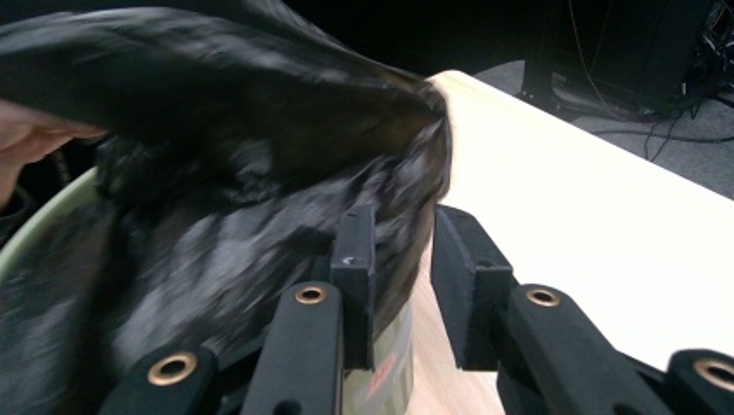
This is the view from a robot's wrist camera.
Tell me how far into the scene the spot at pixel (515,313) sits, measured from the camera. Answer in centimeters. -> 6.6 centimeters
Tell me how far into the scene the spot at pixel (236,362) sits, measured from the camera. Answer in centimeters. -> 6.4 centimeters
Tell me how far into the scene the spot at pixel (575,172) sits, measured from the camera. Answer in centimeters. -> 42.8 centimeters
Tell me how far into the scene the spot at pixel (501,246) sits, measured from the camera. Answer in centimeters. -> 37.5 centimeters
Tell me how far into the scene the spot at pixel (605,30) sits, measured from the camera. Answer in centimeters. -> 132.1 centimeters
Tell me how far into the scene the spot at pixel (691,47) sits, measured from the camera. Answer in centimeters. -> 121.3 centimeters
